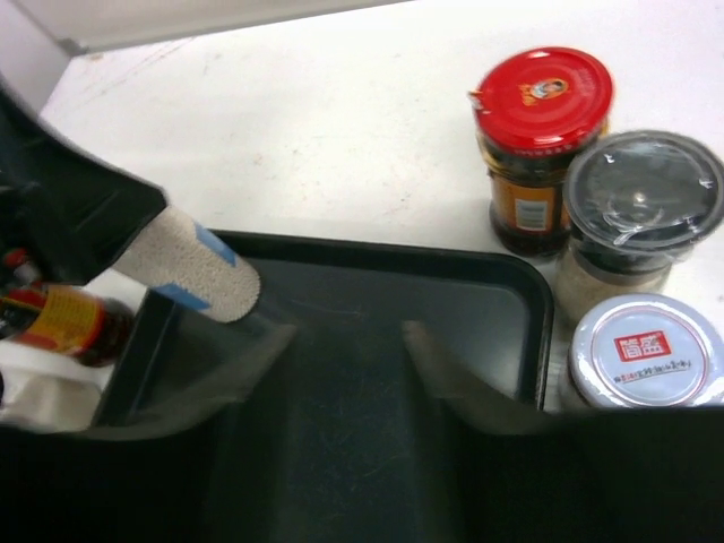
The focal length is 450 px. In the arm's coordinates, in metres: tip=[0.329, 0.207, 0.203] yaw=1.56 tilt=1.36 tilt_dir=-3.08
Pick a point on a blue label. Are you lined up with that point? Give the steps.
Blue label: pixel (205, 236)
Spot straight below the gripper: (446, 420)
Error right in the image ~ -0.150 m
Error up in the image ~ 0.124 m
Image right, in the arm's axes = (cos(yaw), sin(yaw)) = (cos(1.56), sin(1.56)) = (0.011, 1.000)
Image up, in the arm's axes = (-sin(yaw), cos(yaw)) = (-1.000, 0.011)
Move = error right * image right + error up * image up = -0.150 * (0.011, 1.000) + 0.124 * (-1.000, 0.011) = (-0.126, -0.149) m
Target = tip + move = (0.329, 0.207) + (-0.126, -0.149) = (0.203, 0.058) m
Length of the move = sqrt((-0.126)**2 + (-0.149)**2) = 0.195 m
Lined up (within 0.02 m)? 0.195 >= 0.02, so no
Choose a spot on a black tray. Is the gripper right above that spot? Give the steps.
Black tray: pixel (335, 453)
Spot straight below the gripper: (446, 420)
Error right in the image ~ -0.081 m
Error up in the image ~ -0.018 m
Image right, in the arm's axes = (cos(yaw), sin(yaw)) = (cos(1.56), sin(1.56)) = (0.011, 1.000)
Image up, in the arm's axes = (-sin(yaw), cos(yaw)) = (-1.000, 0.011)
Move = error right * image right + error up * image up = -0.081 * (0.011, 1.000) + (-0.018) * (-1.000, 0.011) = (0.017, -0.081) m
Target = tip + move = (0.329, 0.207) + (0.017, -0.081) = (0.346, 0.126) m
Length of the move = sqrt(0.017**2 + (-0.081)**2) = 0.083 m
Lined up (within 0.02 m)? 0.083 >= 0.02, so no
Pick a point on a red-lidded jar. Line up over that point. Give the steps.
Red-lidded jar: pixel (541, 106)
Spot straight below the gripper: (446, 420)
Error right in the image ~ 0.084 m
Error up in the image ~ 0.122 m
Image right, in the arm's axes = (cos(yaw), sin(yaw)) = (cos(1.56), sin(1.56)) = (0.011, 1.000)
Image up, in the arm's axes = (-sin(yaw), cos(yaw)) = (-1.000, 0.011)
Move = error right * image right + error up * image up = 0.084 * (0.011, 1.000) + 0.122 * (-1.000, 0.011) = (-0.121, 0.085) m
Target = tip + move = (0.329, 0.207) + (-0.121, 0.085) = (0.208, 0.292) m
Length of the move = sqrt((-0.121)**2 + 0.085**2) = 0.148 m
Lined up to begin with (within 0.02 m)? 0.148 >= 0.02, so no
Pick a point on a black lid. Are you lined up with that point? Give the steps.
Black lid: pixel (645, 191)
Spot straight below the gripper: (446, 420)
Error right in the image ~ 0.117 m
Error up in the image ~ 0.068 m
Image right, in the arm's axes = (cos(yaw), sin(yaw)) = (cos(1.56), sin(1.56)) = (0.011, 1.000)
Image up, in the arm's axes = (-sin(yaw), cos(yaw)) = (-1.000, 0.011)
Move = error right * image right + error up * image up = 0.117 * (0.011, 1.000) + 0.068 * (-1.000, 0.011) = (-0.067, 0.118) m
Target = tip + move = (0.329, 0.207) + (-0.067, 0.118) = (0.262, 0.325) m
Length of the move = sqrt((-0.067)**2 + 0.118**2) = 0.136 m
Lined up (within 0.02 m)? 0.136 >= 0.02, so no
